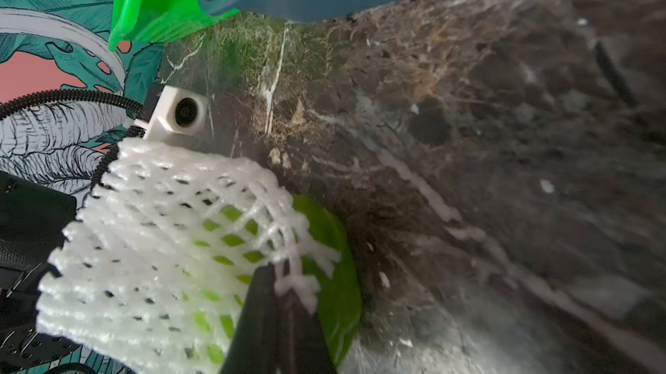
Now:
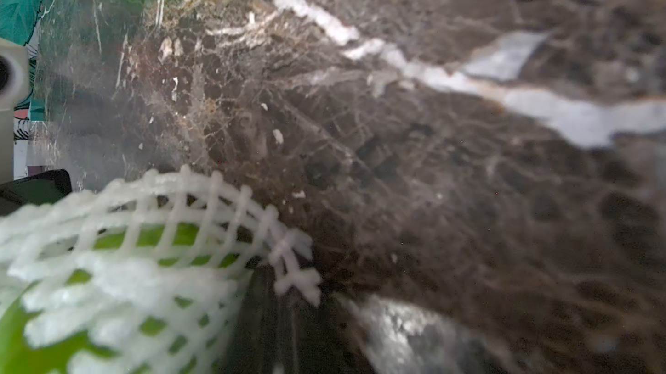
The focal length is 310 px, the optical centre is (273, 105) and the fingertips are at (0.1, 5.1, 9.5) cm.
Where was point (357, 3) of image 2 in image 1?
[458, 189]
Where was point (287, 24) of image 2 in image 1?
[390, 181]
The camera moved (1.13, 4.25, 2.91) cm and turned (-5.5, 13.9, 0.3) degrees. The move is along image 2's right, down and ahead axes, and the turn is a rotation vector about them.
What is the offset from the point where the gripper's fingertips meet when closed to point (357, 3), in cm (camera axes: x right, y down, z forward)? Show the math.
Match in image 1: (458, 189)
Lens distortion: small, but non-square pixels can throw off triangulation
Estimated depth ~ 8.9 cm
Right of the camera = (x - centre x) * depth / focal length = (357 - 273) * 8.9 / 310 = 2.4 cm
Down from the camera = (y - centre y) * depth / focal length = (3 - 105) * 8.9 / 310 = -2.9 cm
Offset = (right, down, depth) - fingertips = (2.4, -2.9, 8.9) - (0.1, 5.1, 9.5) = (2.3, -8.0, -0.6) cm
Between the fingers? no
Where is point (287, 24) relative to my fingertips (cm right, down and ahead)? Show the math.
Match in image 1: (390, 181)
Lens distortion: small, but non-square pixels can throw off triangulation
Estimated depth ~ 10.8 cm
Right of the camera = (x - centre x) * depth / focal length = (287 - 273) * 10.8 / 310 = 0.5 cm
Down from the camera = (y - centre y) * depth / focal length = (24 - 105) * 10.8 / 310 = -2.8 cm
Offset = (right, down, depth) - fingertips = (0.5, -2.8, 10.8) - (0.1, 5.1, 9.5) = (0.4, -7.9, 1.3) cm
Between the fingers? no
